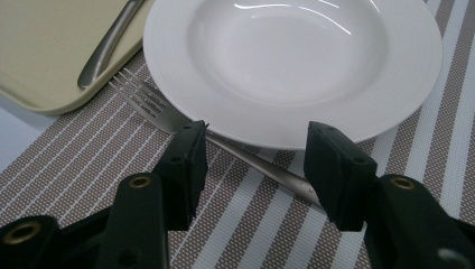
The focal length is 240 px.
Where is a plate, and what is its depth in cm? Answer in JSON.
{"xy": [291, 67], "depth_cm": 20.2}
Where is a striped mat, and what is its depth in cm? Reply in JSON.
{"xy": [67, 168], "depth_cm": 17.1}
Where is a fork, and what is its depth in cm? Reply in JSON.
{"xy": [168, 118], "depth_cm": 18.5}
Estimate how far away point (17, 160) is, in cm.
17.5
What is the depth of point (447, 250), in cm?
4.8
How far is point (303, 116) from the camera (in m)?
0.154
